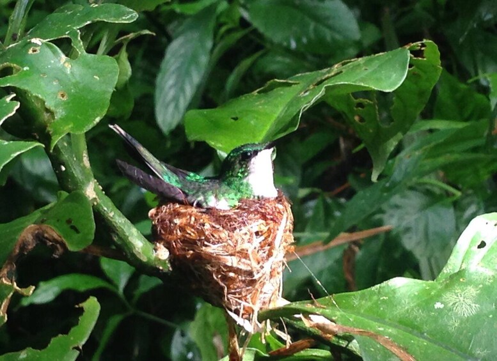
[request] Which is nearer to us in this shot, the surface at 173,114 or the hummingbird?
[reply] The hummingbird.
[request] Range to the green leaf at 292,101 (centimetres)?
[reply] 28.1 cm.
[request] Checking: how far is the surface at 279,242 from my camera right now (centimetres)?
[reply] 29.4 cm.
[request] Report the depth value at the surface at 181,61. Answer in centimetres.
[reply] 43.8 cm.
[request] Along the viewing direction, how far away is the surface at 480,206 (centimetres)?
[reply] 39.3 cm.
